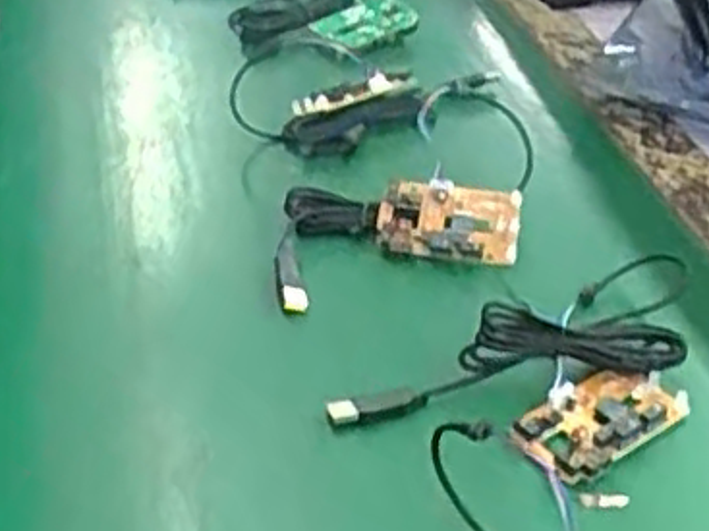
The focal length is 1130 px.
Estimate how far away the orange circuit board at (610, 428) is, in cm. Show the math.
Endpoints: (533, 459), (658, 376)
Real size ≈ 6.8 cm
Size in the image = √((658 - 533)² + (459 - 376)²) = 150 px
Distance from the camera = focal length · real size / size in the image = 1130 · 6.8 / 150 = 51.2 cm
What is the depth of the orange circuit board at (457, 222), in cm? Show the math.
Endpoints: (376, 211), (520, 229)
Real size ≈ 8.1 cm
Size in the image = √((520 - 376)² + (229 - 211)²) = 145 px
Distance from the camera = focal length · real size / size in the image = 1130 · 8.1 / 145 = 63.1 cm
